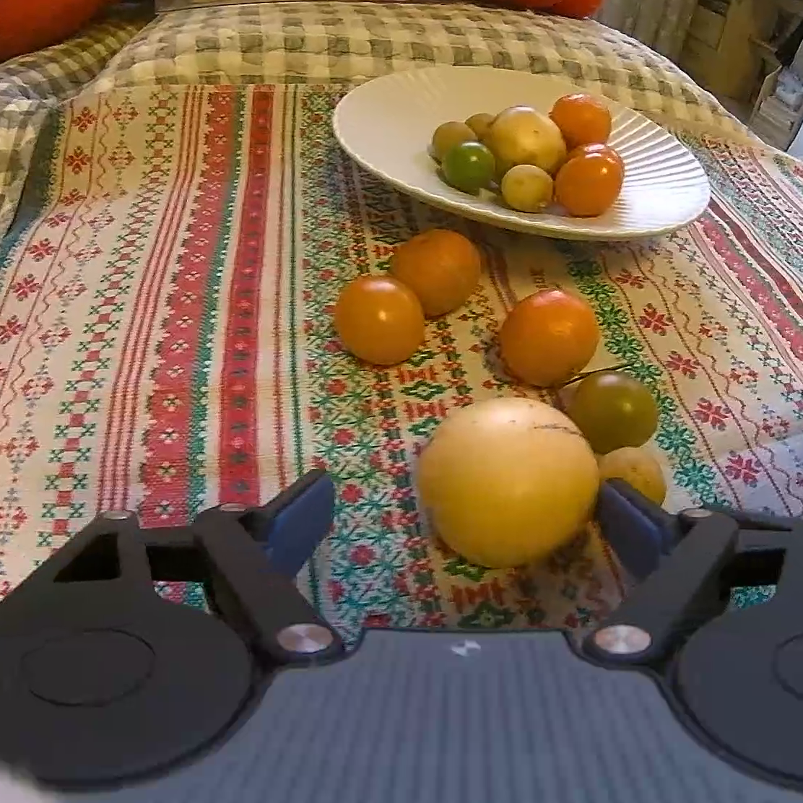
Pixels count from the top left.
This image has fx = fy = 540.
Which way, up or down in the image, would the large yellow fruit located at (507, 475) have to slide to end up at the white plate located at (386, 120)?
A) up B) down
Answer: A
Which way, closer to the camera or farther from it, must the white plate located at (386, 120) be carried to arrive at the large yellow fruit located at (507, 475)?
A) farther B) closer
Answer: B
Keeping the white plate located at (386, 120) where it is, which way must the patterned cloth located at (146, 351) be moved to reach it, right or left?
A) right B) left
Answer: A
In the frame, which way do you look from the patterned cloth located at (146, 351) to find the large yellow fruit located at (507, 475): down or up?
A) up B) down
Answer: B
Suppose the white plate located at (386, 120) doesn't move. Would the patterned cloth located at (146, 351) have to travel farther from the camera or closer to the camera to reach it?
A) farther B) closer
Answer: A
